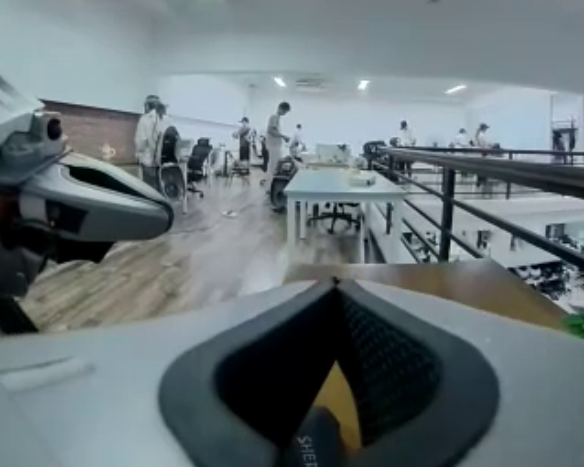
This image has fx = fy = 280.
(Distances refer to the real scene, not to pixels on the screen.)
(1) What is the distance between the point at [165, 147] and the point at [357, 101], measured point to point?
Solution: 136.5in.
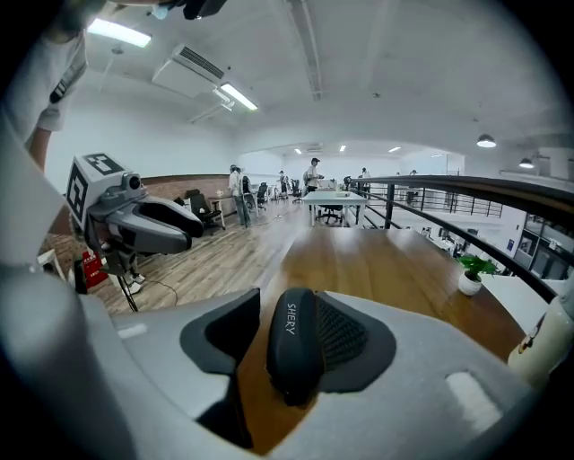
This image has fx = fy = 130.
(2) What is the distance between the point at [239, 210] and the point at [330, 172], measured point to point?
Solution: 140.1in.
